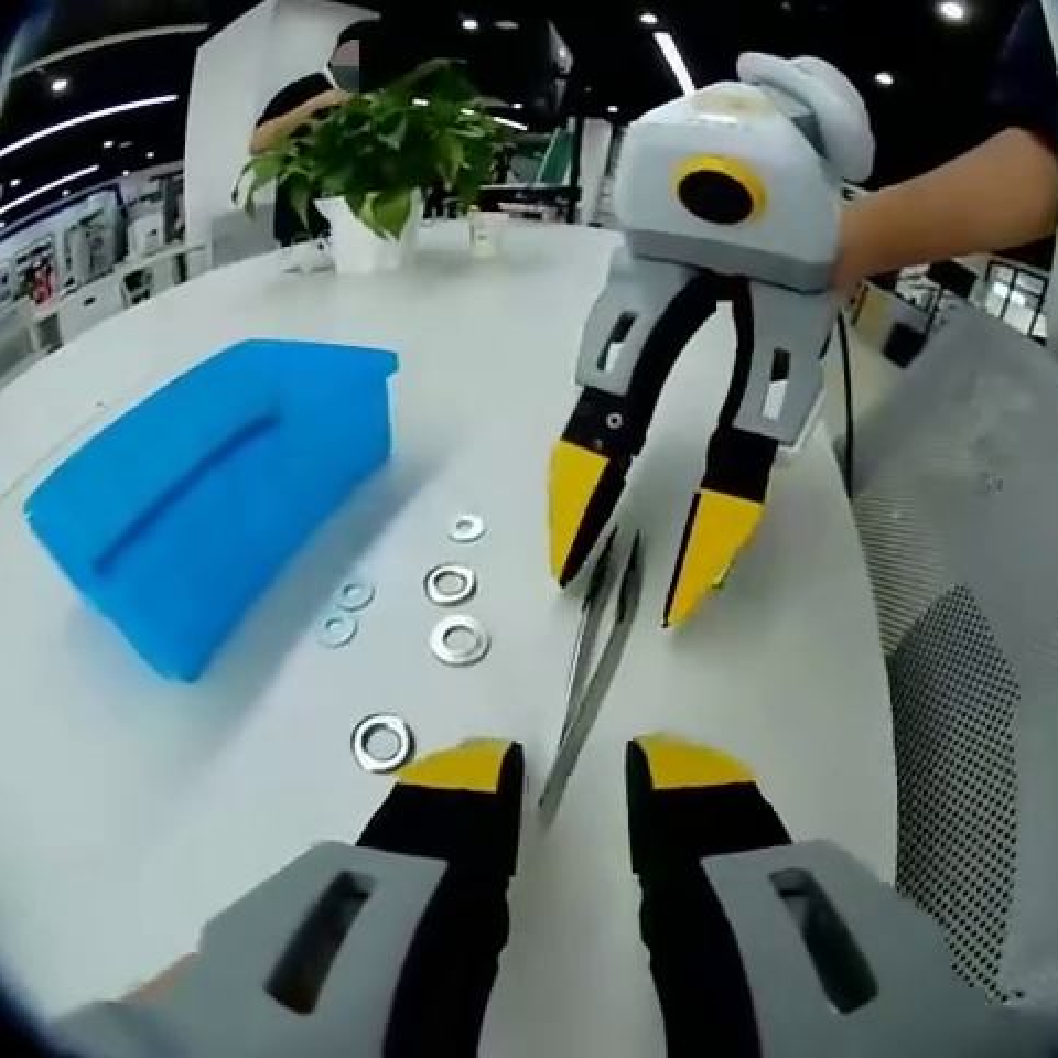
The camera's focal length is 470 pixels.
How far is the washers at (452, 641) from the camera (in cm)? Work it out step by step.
Real span ≈ 1.9 cm
Edges: (430, 641), (488, 641)
Span in the image = 488 − 430 = 58 px
Depth = focal length × real span ÷ span in the image = 470 × 1.9 ÷ 58 = 15.4 cm
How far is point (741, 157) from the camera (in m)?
0.090
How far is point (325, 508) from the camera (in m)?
0.180
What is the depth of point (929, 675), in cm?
17.5
